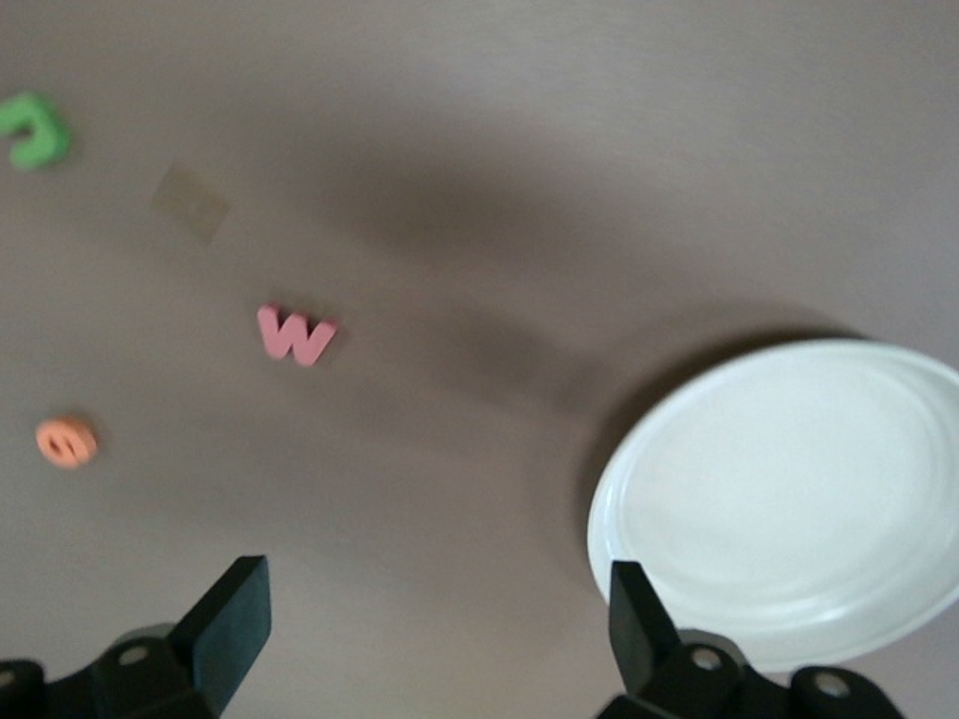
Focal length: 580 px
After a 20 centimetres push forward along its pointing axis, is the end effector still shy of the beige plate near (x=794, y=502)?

No

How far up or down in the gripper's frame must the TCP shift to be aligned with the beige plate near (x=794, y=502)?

Shift 0.028 metres down.

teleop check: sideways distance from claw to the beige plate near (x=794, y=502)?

0.173 metres right, roughly.

